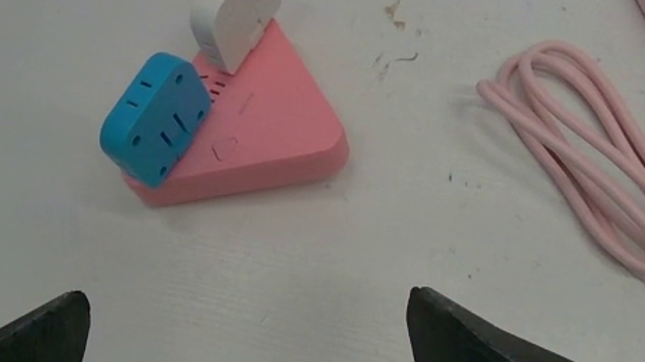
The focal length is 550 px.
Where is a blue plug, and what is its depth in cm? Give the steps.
Location: (150, 127)
Opposite edges: (122, 167), (193, 67)
Size in the image = √((193 - 122)² + (167 - 67)²) = 123 px
Actual size ≈ 6.5 cm
Distance = focal length · actual size / size in the image = 550 · 6.5 / 123 = 29.1 cm
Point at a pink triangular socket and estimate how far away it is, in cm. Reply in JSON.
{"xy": [272, 133], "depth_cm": 31.2}
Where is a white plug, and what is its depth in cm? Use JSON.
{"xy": [237, 4], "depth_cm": 29.8}
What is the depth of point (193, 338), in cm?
32.1
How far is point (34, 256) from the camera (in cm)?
34.4
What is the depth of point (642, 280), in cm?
31.5
